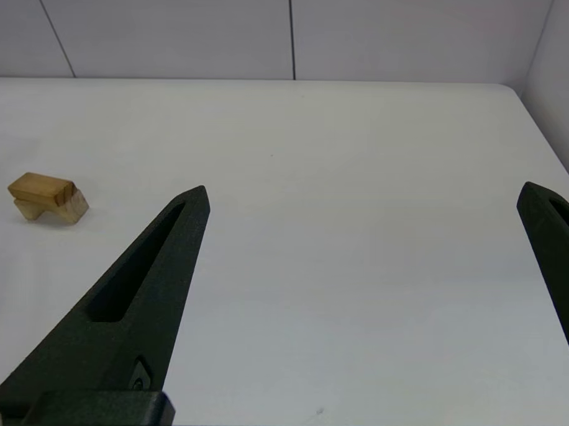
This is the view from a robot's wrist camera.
**How far does the rectangular block seen at <41, 189> lie from the point of view of this shot (millimetres)?**
440 mm

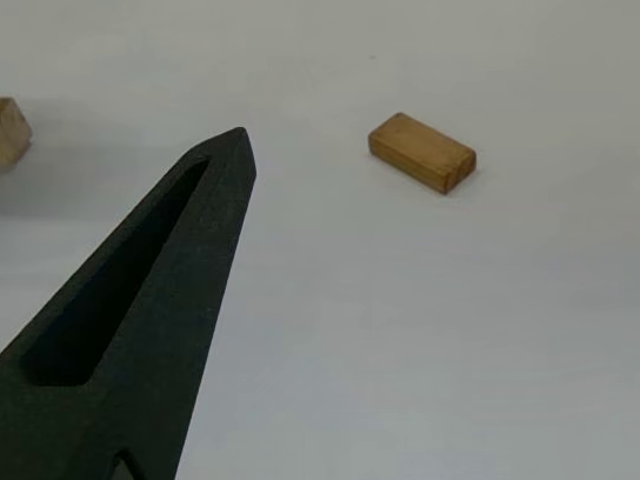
**How far does the spot at <157, 82> lie from the point of view of this shot (millimetres)?**
536 mm

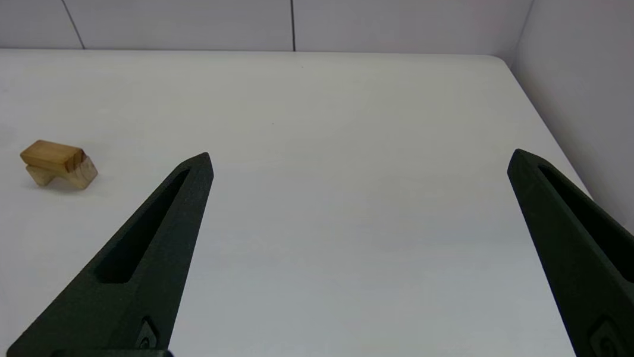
**How far does the table seen at <358, 111> lie from the point of view of this shot (millimetres)?**
556 mm

